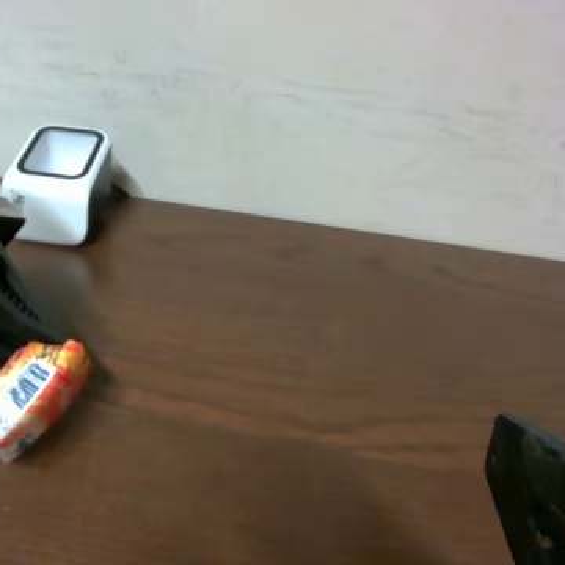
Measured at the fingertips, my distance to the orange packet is 19.0 cm.
